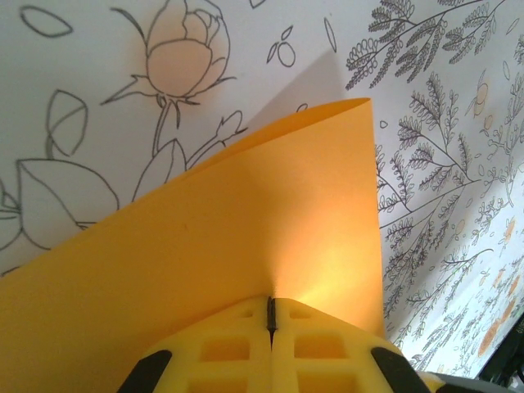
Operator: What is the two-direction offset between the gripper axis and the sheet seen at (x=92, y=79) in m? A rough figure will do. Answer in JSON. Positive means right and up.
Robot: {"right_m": -0.03, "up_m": 0.07}
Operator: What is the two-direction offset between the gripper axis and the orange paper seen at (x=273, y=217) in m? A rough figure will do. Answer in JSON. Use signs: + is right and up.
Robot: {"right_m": 0.00, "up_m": 0.03}
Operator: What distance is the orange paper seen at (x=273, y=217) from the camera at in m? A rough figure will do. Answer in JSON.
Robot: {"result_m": 0.08}
